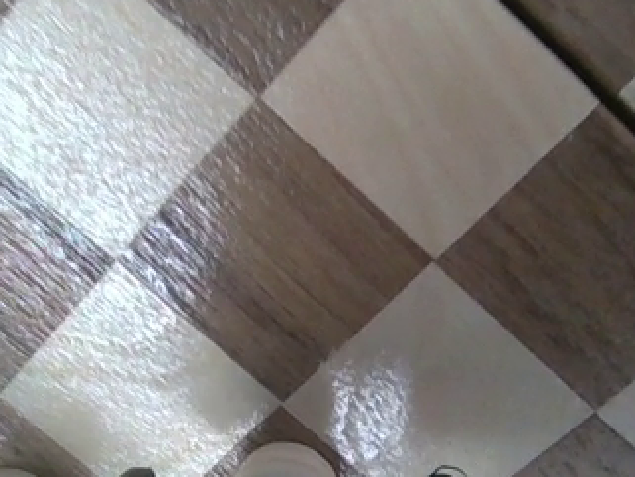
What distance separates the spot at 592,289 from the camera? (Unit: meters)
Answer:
0.100
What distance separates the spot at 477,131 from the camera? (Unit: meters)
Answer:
0.095
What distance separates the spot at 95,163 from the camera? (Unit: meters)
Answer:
0.101
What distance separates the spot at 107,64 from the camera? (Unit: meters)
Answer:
0.097
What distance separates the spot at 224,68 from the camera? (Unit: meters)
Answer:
0.096
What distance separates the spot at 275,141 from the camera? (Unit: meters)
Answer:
0.098
